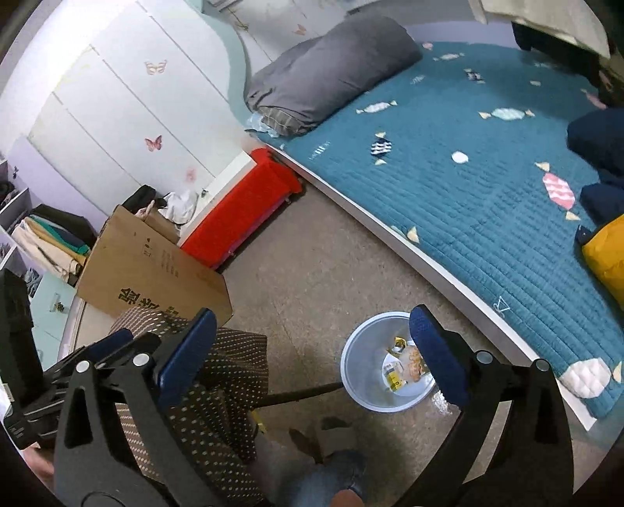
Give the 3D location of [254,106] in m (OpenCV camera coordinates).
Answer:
(-0.320, -0.745, 1.156)

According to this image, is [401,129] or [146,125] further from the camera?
[146,125]

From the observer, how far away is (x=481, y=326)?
1.219 ft

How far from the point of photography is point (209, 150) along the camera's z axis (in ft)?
4.638

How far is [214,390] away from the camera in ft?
0.864

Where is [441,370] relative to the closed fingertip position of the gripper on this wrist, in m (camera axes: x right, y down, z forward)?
(0.049, 0.014, -0.055)

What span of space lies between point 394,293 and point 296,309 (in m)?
0.446

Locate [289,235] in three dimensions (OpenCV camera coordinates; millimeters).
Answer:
(-129, -34, 1361)

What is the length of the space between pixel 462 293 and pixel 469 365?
14.23 inches

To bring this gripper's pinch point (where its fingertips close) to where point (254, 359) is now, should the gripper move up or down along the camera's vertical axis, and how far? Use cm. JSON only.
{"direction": "down", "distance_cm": 23.4}

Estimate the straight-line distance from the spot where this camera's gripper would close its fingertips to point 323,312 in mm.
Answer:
881

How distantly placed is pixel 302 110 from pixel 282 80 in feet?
0.736

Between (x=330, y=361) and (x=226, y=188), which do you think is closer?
(x=330, y=361)

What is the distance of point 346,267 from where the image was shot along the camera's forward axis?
103.0cm

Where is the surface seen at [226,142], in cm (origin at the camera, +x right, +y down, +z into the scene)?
(-57.5, -65.8, 143.6)

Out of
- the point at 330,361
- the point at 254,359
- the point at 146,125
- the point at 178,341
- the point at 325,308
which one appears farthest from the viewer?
the point at 146,125

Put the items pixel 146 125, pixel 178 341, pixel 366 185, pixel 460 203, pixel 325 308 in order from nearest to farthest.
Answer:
1. pixel 178 341
2. pixel 460 203
3. pixel 366 185
4. pixel 325 308
5. pixel 146 125

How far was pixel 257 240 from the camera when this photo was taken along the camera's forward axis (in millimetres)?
1521

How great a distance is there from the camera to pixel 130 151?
1143 mm

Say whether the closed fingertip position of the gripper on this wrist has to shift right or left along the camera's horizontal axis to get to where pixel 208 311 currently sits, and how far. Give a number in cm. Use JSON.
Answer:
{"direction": "left", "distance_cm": 4.9}

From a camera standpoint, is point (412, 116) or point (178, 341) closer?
point (178, 341)

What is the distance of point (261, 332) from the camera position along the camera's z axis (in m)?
1.091

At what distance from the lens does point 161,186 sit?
53.91 inches

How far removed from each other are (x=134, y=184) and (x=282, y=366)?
1.451 metres

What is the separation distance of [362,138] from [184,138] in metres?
1.186

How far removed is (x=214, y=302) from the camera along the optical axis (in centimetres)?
118.5

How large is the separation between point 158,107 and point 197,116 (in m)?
0.284
